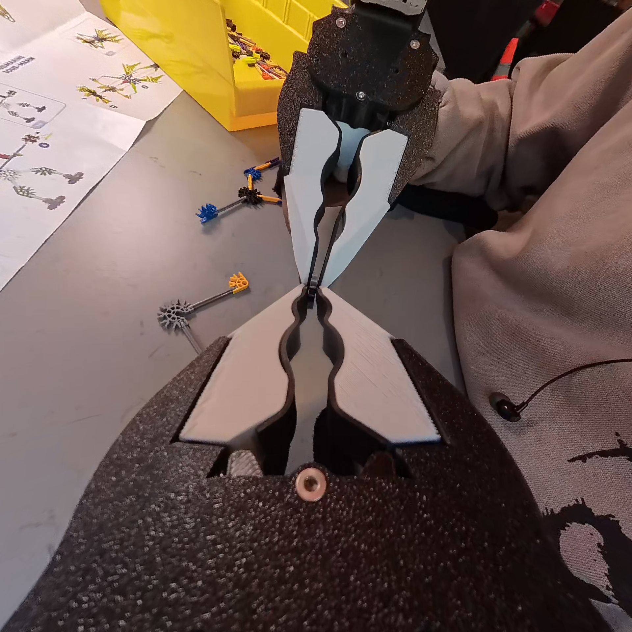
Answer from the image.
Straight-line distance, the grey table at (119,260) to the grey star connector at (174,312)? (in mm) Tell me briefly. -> The distance is about 60 millimetres.
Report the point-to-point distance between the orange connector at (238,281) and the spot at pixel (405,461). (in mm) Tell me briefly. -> ~179 millimetres
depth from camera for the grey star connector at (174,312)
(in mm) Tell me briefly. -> The depth is 181 millimetres.
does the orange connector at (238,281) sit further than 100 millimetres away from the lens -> Yes.
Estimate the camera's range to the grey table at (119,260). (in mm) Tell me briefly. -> Its depth is about 191 millimetres.
